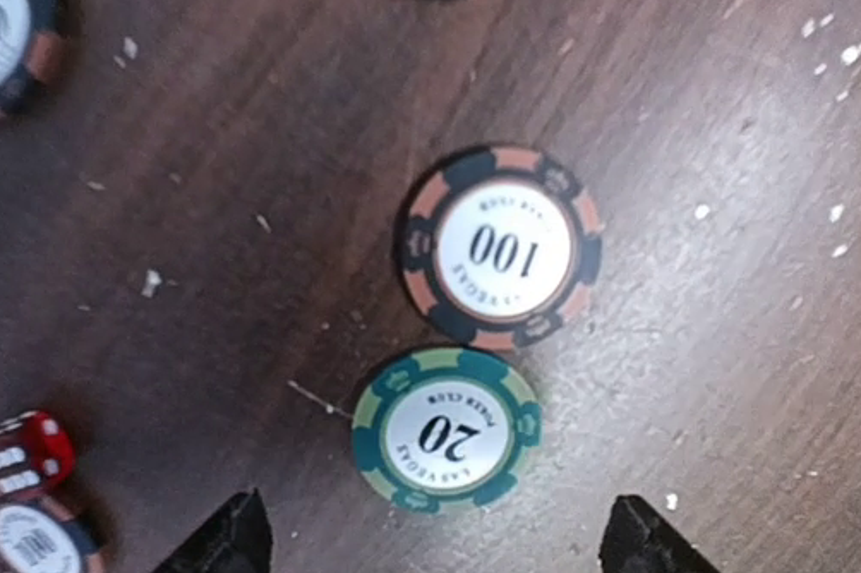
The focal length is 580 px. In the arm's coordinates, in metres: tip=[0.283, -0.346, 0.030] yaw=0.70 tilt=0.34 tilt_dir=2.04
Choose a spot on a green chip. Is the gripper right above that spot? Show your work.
Green chip: at (446, 422)
Where the gripper would land: (428, 468)
Offset right in the image: about 0.004 m
Offset up in the image: about 0.011 m
Image right, in the arm's axes = (cos(yaw), sin(yaw)) = (cos(0.70), sin(0.70)) = (0.765, 0.644)
Image up, in the arm's axes = (-sin(yaw), cos(yaw)) = (-0.644, 0.765)
Move = offset right * image right + offset up * image up = 0.004 * (0.765, 0.644) + 0.011 * (-0.644, 0.765) = (-0.004, 0.011) m
Target = tip + move = (0.283, -0.346) + (-0.004, 0.011) = (0.279, -0.335) m
Distance to move = sqrt((-0.004)^2 + 0.011^2) = 0.012 m
Lined up (within 0.02 m)? 0.012 < 0.02, so yes
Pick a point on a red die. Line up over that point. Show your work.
Red die: at (28, 453)
Where the gripper would land: (428, 468)
Offset right in the image: about -0.087 m
Offset up in the image: about 0.004 m
Image right, in the arm's axes = (cos(yaw), sin(yaw)) = (cos(0.70), sin(0.70)) = (0.765, 0.644)
Image up, in the arm's axes = (-sin(yaw), cos(yaw)) = (-0.644, 0.765)
Move = offset right * image right + offset up * image up = -0.087 * (0.765, 0.644) + 0.004 * (-0.644, 0.765) = (-0.069, -0.053) m
Target = tip + move = (0.283, -0.346) + (-0.069, -0.053) = (0.214, -0.399) m
Distance to move = sqrt((-0.069)^2 + (-0.053)^2) = 0.087 m
Lined up before the move (within 0.02 m)? 0.087 >= 0.02, so no
